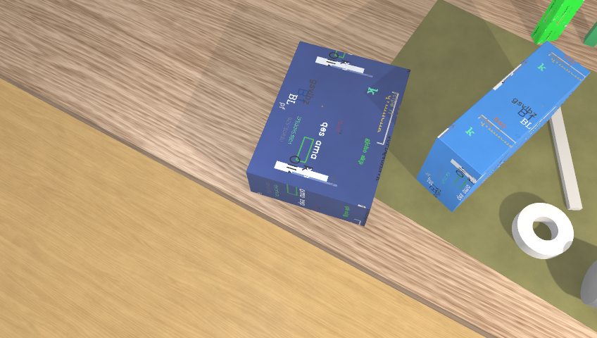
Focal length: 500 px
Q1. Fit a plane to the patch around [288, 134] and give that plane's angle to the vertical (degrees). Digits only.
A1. 90

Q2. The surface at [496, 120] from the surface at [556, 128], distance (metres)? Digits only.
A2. 0.18

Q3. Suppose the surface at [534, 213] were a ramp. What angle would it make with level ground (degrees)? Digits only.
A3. 0

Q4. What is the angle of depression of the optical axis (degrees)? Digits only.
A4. 65

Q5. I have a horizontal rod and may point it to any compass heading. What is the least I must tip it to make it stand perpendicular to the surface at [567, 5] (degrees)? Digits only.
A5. 0

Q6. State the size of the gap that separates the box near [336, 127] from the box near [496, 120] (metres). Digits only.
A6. 0.05

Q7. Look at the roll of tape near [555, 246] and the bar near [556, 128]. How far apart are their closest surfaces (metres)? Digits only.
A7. 0.02

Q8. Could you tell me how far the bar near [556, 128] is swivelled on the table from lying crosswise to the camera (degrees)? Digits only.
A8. 88

